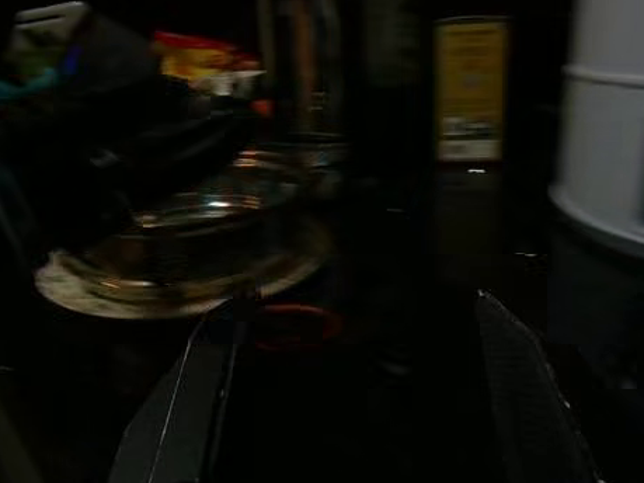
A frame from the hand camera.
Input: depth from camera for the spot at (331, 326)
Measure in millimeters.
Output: 304 mm.
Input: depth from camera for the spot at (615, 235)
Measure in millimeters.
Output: 372 mm.
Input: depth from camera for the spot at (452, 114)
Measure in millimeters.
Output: 580 mm.
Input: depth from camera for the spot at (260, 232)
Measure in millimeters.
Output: 335 mm.
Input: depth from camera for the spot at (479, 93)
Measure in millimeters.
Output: 568 mm.
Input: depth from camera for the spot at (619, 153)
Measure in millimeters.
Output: 359 mm.
